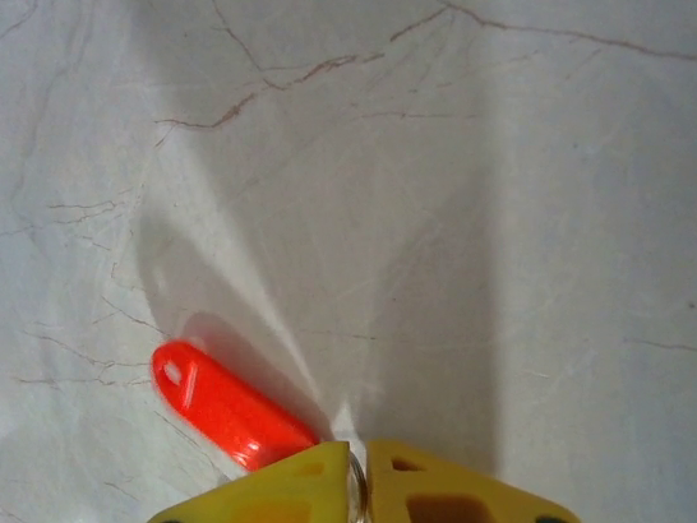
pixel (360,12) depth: 83 millimetres
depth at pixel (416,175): 82 millimetres
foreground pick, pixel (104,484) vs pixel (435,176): pixel (435,176)
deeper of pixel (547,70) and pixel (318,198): pixel (318,198)
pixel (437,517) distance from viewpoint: 72 millimetres
